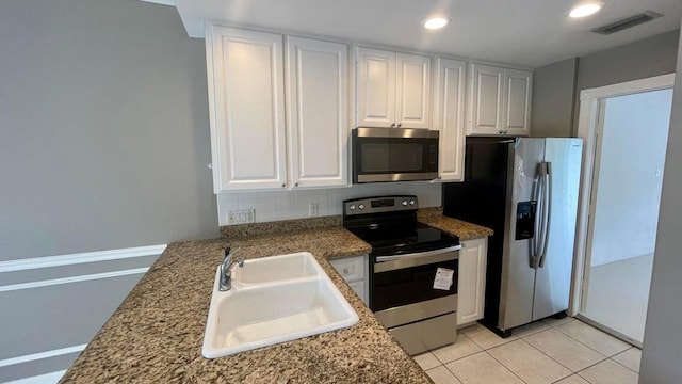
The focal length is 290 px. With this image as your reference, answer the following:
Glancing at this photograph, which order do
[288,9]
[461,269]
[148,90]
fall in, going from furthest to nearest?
1. [461,269]
2. [148,90]
3. [288,9]

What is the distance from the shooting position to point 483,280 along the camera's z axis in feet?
8.09

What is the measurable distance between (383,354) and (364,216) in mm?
1716

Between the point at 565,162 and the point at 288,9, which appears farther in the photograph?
the point at 565,162

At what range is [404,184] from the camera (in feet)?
9.10

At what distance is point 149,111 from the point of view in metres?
1.97

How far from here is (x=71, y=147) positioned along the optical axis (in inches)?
72.7

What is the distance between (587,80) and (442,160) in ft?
4.67

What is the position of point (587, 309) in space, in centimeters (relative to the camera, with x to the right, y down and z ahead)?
(241, 115, 281)

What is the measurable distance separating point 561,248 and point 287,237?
2.35 meters

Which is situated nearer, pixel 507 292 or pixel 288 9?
pixel 288 9

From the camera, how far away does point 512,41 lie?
213 centimetres

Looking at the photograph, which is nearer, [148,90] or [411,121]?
[148,90]

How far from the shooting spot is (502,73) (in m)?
2.66

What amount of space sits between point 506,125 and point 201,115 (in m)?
2.66

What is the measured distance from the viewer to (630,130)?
3732mm

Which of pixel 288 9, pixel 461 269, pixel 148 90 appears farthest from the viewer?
pixel 461 269

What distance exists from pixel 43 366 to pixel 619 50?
15.7 feet

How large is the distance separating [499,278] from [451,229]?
583 mm

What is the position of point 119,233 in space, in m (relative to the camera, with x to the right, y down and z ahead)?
(-1.53, 0.28, 2.00)

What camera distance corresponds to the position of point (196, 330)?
1.02 metres

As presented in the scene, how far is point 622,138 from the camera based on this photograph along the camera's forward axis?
3691 millimetres

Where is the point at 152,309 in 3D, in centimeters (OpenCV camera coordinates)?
(-76, 47, 116)
